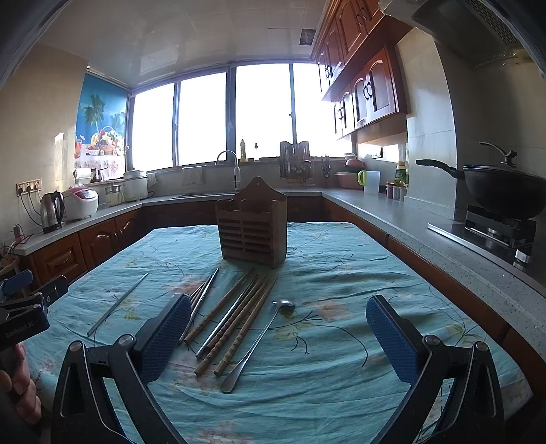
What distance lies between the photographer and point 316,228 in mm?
716

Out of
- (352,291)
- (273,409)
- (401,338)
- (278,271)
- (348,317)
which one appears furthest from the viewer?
(278,271)

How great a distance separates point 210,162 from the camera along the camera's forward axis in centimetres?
203.6

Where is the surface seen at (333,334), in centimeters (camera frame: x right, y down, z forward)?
(7.1, 12.5, 23.6)

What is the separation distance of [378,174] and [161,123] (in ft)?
7.644

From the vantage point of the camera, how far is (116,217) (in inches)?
45.05

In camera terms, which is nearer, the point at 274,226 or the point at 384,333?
the point at 384,333

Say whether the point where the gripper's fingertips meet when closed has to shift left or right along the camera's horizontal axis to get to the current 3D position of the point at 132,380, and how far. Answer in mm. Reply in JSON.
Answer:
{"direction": "left", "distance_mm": 44}

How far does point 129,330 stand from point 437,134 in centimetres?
107.1

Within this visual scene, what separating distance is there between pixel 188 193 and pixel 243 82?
1365 mm

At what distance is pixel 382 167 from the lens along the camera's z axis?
60.03 inches

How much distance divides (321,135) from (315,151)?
19.0 centimetres

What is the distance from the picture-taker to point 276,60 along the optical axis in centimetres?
174.7

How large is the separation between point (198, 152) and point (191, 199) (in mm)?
912

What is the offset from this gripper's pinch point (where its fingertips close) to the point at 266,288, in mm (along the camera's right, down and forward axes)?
(-21, 57, 228)

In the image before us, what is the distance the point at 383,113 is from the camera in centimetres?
89.1

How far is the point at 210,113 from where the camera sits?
194.9 cm

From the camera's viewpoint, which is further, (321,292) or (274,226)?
(274,226)

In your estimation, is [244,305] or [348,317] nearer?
[348,317]

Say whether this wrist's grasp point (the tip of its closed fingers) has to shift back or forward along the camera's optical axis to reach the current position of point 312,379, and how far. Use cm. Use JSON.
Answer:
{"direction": "forward", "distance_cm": 4.3}

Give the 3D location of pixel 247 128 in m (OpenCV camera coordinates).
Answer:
(-0.311, -1.113, 1.999)

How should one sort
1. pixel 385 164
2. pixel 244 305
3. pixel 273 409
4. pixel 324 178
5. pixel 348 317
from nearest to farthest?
1. pixel 273 409
2. pixel 348 317
3. pixel 244 305
4. pixel 385 164
5. pixel 324 178

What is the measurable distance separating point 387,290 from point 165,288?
404mm

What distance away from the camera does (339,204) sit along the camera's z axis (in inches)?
41.06

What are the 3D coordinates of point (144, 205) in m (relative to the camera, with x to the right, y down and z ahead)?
(-1.080, -0.237, 1.457)

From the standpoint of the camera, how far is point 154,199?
1601mm

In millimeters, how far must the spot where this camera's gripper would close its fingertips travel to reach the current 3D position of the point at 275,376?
119
